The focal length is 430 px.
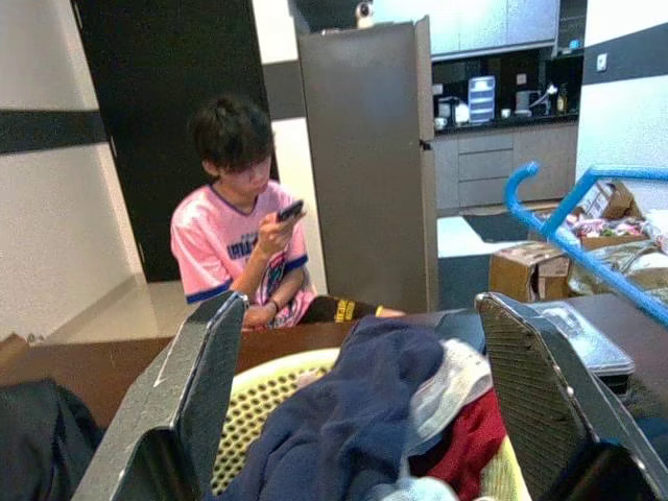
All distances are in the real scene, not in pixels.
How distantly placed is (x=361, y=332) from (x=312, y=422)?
0.357 feet

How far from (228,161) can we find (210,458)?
1040 millimetres

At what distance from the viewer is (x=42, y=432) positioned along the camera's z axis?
0.350 metres

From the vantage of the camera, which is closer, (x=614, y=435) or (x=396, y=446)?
(x=614, y=435)

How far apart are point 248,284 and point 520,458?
110.5 centimetres

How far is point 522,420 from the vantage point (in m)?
0.088

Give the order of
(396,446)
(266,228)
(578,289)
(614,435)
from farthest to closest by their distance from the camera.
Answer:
(578,289) → (266,228) → (396,446) → (614,435)

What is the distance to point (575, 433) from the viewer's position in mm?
70

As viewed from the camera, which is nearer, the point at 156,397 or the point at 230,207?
the point at 156,397

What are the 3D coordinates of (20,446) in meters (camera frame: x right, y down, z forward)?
(-0.253, 0.155, 0.339)

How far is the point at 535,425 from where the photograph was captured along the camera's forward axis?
0.269ft

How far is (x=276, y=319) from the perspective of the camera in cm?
124.0

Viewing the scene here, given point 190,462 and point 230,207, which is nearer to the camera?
point 190,462

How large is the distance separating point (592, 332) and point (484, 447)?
0.920 feet

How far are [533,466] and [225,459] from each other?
1.350ft

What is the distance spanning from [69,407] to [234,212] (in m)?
0.844

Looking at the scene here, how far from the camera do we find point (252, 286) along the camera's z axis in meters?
1.162

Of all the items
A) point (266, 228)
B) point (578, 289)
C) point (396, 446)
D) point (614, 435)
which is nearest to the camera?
point (614, 435)

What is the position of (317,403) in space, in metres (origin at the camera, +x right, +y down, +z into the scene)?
(-0.019, 0.140, 0.393)

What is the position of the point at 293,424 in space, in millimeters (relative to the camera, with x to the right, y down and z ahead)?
(-40, 153, 379)

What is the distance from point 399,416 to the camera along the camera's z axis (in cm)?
32.9

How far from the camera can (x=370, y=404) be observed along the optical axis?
34.9cm

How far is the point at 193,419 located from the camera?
0.238ft
